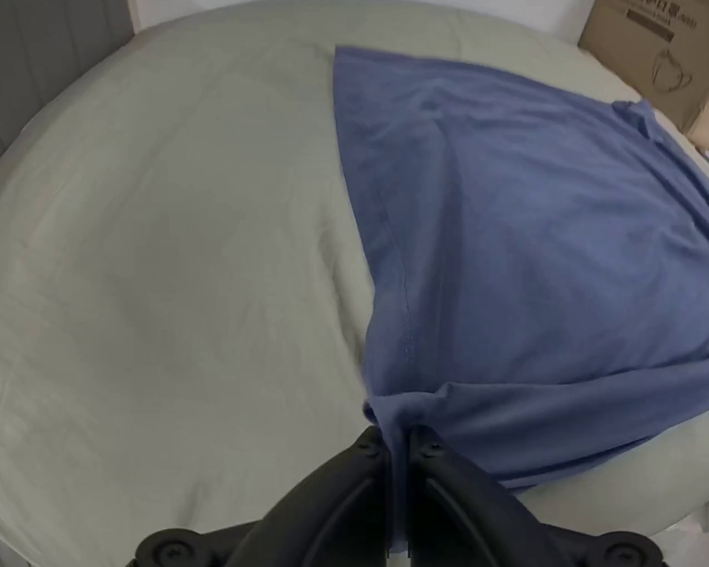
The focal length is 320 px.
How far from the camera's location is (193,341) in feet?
0.484

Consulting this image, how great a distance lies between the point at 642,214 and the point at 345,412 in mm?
301

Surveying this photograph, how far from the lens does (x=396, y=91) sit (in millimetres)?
275

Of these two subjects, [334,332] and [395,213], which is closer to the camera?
[334,332]

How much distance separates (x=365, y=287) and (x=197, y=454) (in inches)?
4.65

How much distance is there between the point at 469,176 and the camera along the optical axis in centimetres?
21.2

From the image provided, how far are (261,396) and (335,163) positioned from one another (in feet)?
0.518

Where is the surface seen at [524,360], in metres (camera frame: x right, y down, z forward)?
(0.088, 0.041, 0.145)

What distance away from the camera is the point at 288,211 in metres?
0.189

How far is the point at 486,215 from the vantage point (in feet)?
0.629

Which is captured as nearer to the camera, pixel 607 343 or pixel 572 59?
pixel 607 343

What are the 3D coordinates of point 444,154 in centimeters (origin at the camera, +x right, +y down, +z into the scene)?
(6.5, -9.8, 21.9)

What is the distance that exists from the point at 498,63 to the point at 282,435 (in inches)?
20.72

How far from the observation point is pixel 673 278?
6.64 inches

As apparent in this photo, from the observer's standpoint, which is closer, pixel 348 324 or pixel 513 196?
pixel 348 324

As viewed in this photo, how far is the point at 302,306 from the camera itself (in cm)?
15.8

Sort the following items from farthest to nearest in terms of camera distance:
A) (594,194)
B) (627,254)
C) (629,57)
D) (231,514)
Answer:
(629,57) > (594,194) > (627,254) > (231,514)

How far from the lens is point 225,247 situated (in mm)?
176

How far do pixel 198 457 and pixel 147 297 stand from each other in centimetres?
9.3

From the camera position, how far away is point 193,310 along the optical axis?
15.6 centimetres

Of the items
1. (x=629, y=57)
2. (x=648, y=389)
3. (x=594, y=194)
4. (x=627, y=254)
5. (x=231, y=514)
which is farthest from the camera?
(x=629, y=57)

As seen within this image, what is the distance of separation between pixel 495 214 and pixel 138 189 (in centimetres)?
26.4

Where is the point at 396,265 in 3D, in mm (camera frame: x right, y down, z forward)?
(22, -10, 167)
